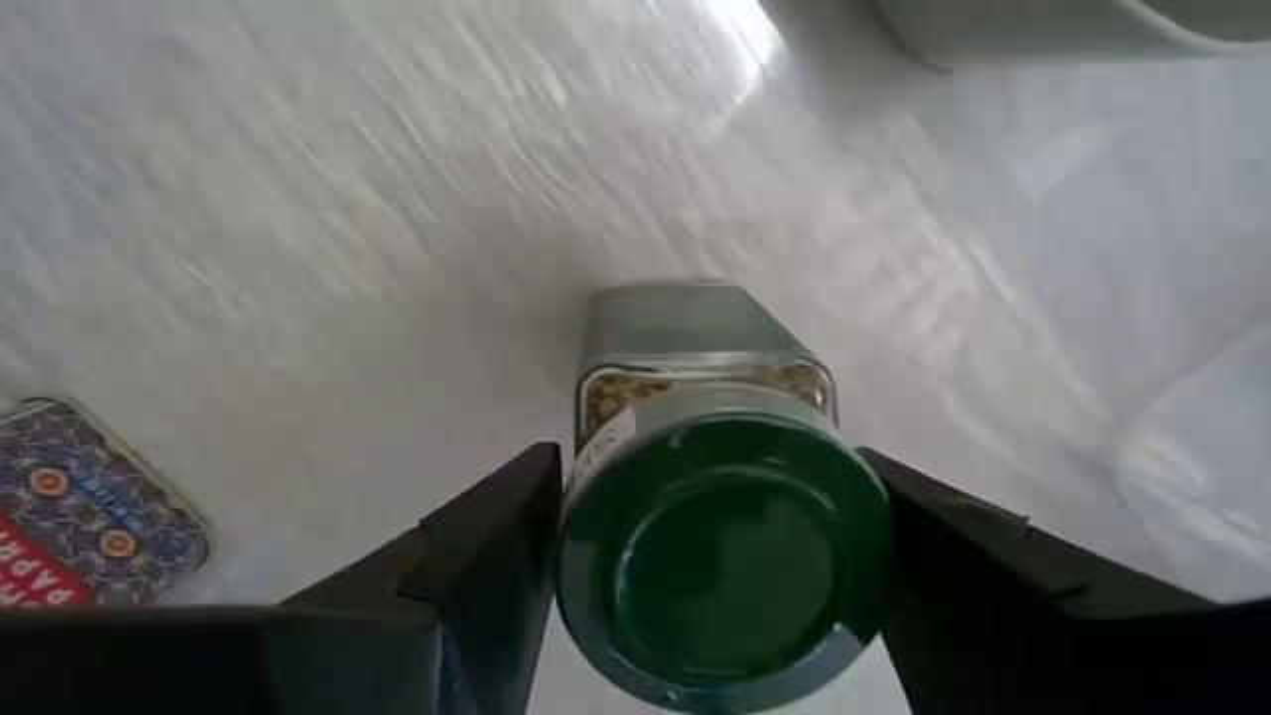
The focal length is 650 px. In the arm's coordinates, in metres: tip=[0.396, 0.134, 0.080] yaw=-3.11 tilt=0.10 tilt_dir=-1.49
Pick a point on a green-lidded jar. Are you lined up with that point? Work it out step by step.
Green-lidded jar: at (719, 557)
Spot straight below the gripper: (702, 469)
Offset right in the image ≈ -0.001 m
Offset up in the image ≈ 0.002 m
Image right, in the arm's axes = (cos(yaw), sin(yaw)) = (cos(-3.11), sin(-3.11)) = (-1.000, -0.032)
Image up, in the arm's axes = (-sin(yaw), cos(yaw)) = (0.032, -1.000)
Move = offset right × image right + offset up × image up = -0.001 × (-1.000, -0.032) + 0.002 × (0.032, -1.000) = (0.001, -0.002) m
New position = tip + move = (0.396, 0.134) + (0.001, -0.002) = (0.397, 0.132) m
Length of the move = √(0.001² + (-0.002)²) = 0.002 m
Lined up (within 0.02 m)? 0.002 < 0.02, so yes
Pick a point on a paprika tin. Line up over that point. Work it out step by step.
Paprika tin: at (80, 517)
Spot straight below the gripper: (702, 469)
Offset right in the image ≈ -0.157 m
Offset up in the image ≈ -0.036 m
Image right, in the arm's axes = (cos(yaw), sin(yaw)) = (cos(-3.11), sin(-3.11)) = (-1.000, -0.032)
Image up, in the arm's axes = (-sin(yaw), cos(yaw)) = (0.032, -1.000)
Move = offset right × image right + offset up × image up = -0.157 × (-1.000, -0.032) + (-0.036) × (0.032, -1.000) = (0.156, 0.041) m
New position = tip + move = (0.396, 0.134) + (0.156, 0.041) = (0.552, 0.175) m
Length of the move = √(0.156² + 0.041²) = 0.161 m
Lined up already (within 0.02 m)? 0.161 ≥ 0.02, so no
